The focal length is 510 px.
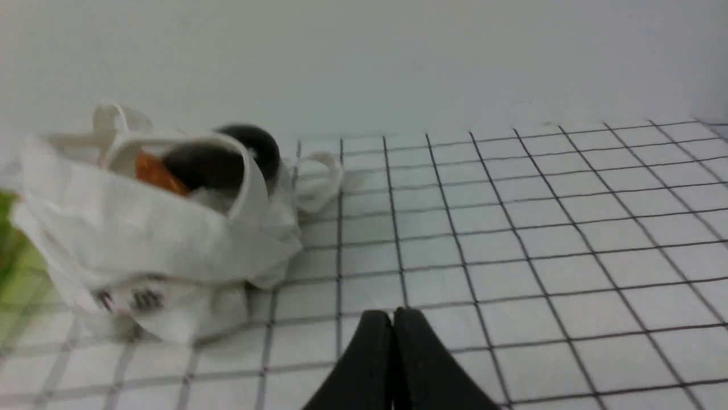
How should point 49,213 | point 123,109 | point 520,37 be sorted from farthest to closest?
point 520,37 → point 123,109 → point 49,213

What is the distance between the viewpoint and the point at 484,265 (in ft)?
1.278

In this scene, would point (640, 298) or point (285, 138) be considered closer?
point (640, 298)

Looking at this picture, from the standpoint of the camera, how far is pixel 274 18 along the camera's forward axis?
488 millimetres

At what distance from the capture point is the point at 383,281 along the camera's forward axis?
15.13 inches

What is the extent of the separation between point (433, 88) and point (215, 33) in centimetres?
22.5

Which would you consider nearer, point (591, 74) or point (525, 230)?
point (525, 230)

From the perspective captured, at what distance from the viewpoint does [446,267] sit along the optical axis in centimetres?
39.2

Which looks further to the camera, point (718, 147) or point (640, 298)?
point (718, 147)

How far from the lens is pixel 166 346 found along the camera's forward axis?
1.147 feet

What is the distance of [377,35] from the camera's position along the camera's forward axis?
1.664 feet

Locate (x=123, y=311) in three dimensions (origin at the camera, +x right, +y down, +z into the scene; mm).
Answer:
(-147, 62, 316)

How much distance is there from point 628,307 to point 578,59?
0.295 meters

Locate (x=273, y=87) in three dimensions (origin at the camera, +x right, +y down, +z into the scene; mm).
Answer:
(-93, -126, 535)

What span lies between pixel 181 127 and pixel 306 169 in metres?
0.148

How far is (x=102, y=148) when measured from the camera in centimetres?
35.3

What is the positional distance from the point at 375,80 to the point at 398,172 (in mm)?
103

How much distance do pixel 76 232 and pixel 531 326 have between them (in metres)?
0.279

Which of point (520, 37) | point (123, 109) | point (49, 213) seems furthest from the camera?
point (520, 37)

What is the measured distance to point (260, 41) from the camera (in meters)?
0.504

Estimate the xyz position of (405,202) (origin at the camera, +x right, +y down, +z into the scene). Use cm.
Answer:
(3.8, -0.7, 47.0)

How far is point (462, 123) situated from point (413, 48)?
10.6cm

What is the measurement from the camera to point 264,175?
1.155 feet
